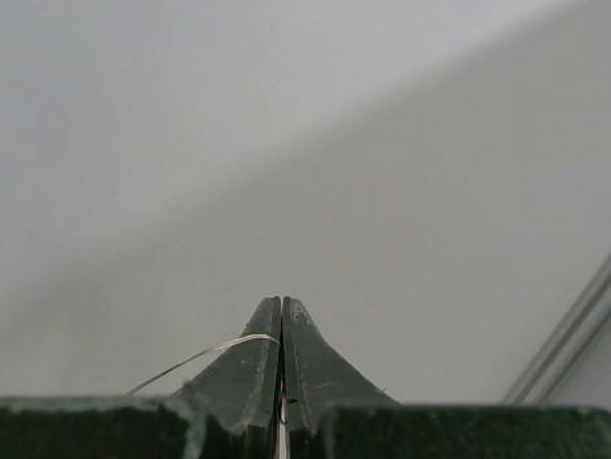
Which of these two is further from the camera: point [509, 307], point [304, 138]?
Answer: When point [509, 307] and point [304, 138] are compared by camera distance, the farther is point [509, 307].
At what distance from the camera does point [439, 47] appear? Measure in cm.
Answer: In this image, the depth of point [439, 47] is roughly 41.2 centimetres.
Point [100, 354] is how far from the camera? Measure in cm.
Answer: From the lens, point [100, 354] is about 44.6 centimetres away.
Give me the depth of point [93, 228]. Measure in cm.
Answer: In this image, the depth of point [93, 228] is roughly 39.6 centimetres.
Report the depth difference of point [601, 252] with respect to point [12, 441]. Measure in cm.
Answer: The distance from the camera to point [601, 252] minus the distance to point [12, 441] comes out to 53.6 centimetres.
